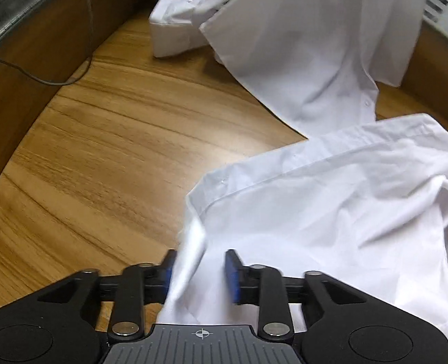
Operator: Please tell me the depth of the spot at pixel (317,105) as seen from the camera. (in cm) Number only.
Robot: 27.8
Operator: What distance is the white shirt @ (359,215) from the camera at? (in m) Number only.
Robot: 0.204
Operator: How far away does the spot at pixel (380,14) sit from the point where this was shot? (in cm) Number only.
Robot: 22.2
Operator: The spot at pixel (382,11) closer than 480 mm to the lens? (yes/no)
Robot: yes
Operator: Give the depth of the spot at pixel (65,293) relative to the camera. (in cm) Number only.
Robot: 7.4
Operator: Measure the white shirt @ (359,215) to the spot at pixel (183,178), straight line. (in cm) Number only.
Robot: 16.7
